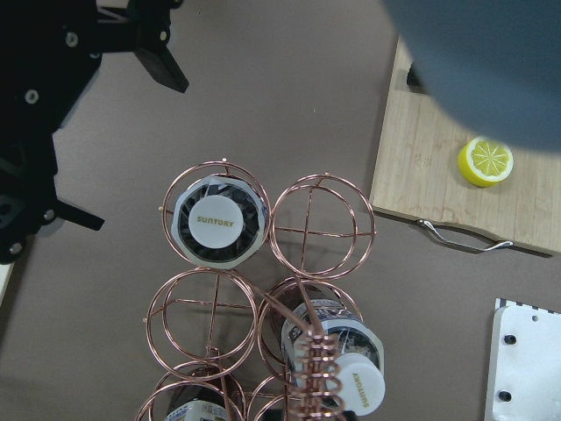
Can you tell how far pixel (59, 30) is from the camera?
142 millimeters

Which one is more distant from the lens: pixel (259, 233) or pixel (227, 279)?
pixel (227, 279)

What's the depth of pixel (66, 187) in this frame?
471 millimeters

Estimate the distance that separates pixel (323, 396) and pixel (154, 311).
262 millimeters

